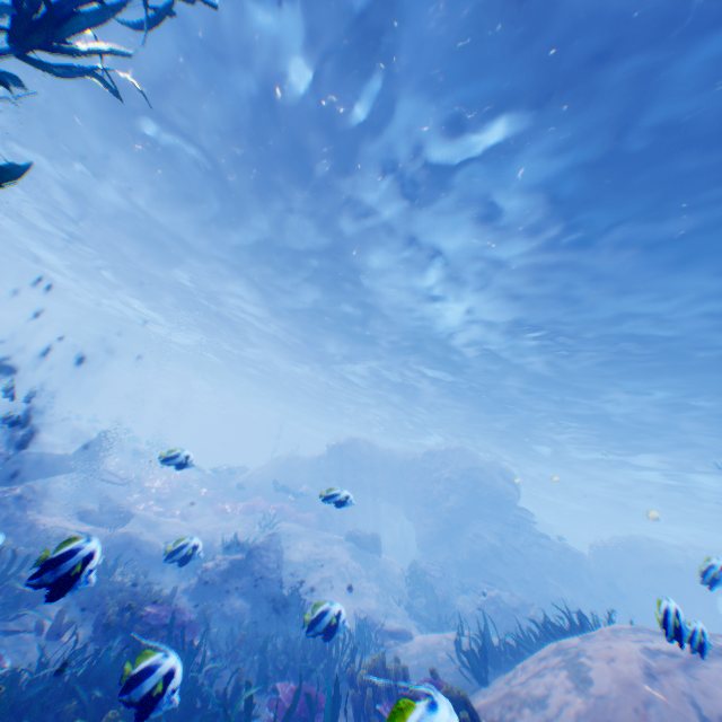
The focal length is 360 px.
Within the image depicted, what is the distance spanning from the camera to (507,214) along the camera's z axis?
1060cm

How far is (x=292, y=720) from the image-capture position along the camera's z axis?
554cm

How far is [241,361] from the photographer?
33.9m

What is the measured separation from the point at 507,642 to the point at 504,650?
70 centimetres

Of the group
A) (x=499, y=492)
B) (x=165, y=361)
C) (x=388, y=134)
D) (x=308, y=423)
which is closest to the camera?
(x=388, y=134)

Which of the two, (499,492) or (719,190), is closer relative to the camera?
(719,190)

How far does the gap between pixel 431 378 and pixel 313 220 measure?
13.4 meters

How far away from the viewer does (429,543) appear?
22984mm

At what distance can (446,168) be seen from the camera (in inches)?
389

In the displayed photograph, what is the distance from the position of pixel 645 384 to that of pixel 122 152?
2354 centimetres

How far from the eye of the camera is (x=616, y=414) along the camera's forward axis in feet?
65.2

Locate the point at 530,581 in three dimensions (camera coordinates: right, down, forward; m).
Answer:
(9.35, 12.14, 19.88)

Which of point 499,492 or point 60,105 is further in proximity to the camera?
point 499,492

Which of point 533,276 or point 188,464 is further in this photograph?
point 533,276

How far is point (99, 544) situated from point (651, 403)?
22.0 metres

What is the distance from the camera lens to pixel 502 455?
115ft

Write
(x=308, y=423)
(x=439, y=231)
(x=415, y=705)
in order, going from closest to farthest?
(x=415, y=705) < (x=439, y=231) < (x=308, y=423)

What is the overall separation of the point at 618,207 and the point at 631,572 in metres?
25.2

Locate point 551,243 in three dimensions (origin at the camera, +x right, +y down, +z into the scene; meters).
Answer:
(5.80, -3.60, 11.02)

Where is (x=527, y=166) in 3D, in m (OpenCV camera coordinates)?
(4.21, -4.92, 9.13)

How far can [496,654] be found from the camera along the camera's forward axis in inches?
328

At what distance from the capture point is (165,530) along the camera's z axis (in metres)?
15.2

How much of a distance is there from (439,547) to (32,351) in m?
97.3
